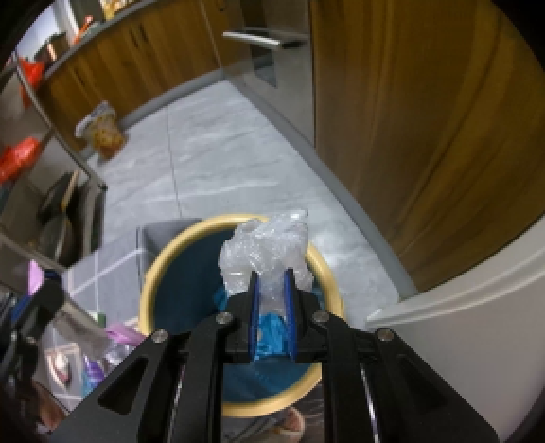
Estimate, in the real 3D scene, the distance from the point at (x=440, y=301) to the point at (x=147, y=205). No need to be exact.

~0.86 m

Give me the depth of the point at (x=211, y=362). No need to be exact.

~0.05 m

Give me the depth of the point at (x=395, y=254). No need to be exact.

~0.40 m

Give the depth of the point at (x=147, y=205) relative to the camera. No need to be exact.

~0.69 m

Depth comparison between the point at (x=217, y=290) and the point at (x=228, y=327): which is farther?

the point at (x=217, y=290)

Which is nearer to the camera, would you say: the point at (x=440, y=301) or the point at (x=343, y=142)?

the point at (x=440, y=301)

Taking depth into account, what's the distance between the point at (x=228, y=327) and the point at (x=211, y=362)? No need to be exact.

~0.02 m

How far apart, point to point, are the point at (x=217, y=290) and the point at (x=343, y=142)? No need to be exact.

~0.40 m

